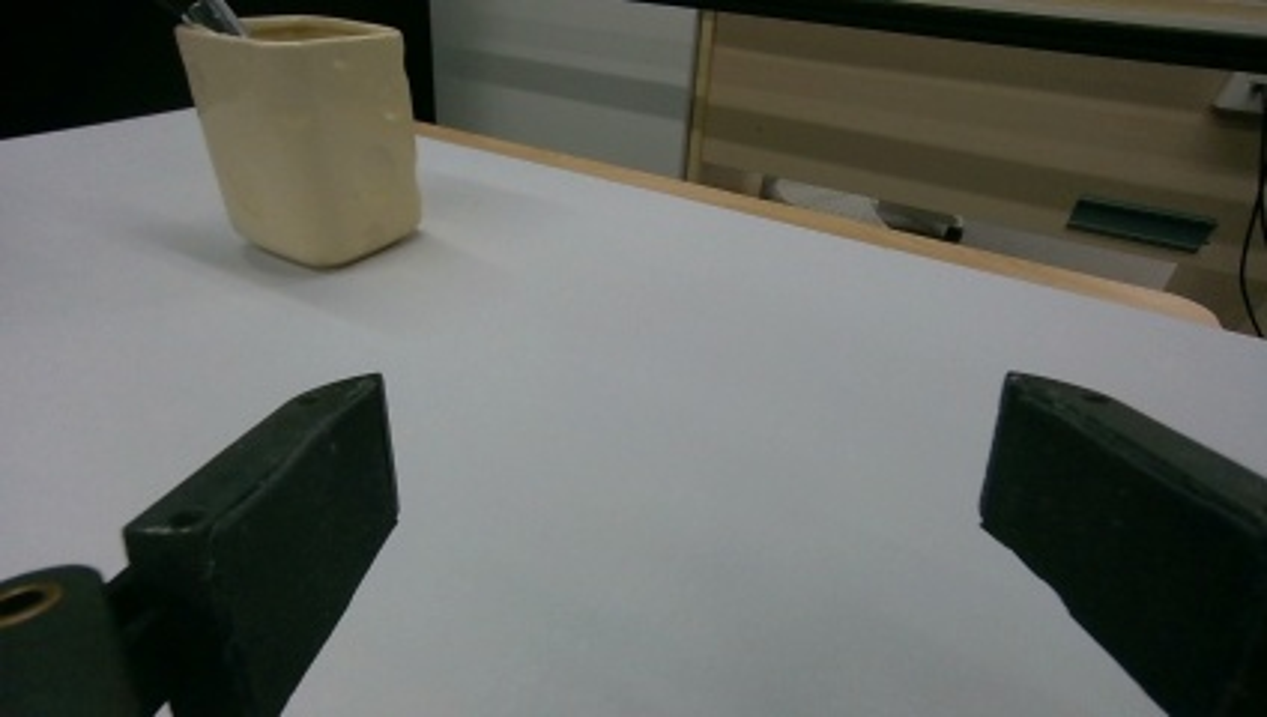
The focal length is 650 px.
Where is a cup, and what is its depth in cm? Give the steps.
Position in the image: (306, 135)
Edges: (208, 142), (409, 113)
Apparent span = √((409 − 208)² + (142 − 113)²) = 203 px
Actual span ≈ 9.7 cm
Distance from the camera = focal length × actual span ÷ apparent span = 650 × 9.7 ÷ 203 = 31.1 cm
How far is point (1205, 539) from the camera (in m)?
0.063
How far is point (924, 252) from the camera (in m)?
0.457
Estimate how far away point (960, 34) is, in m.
0.934
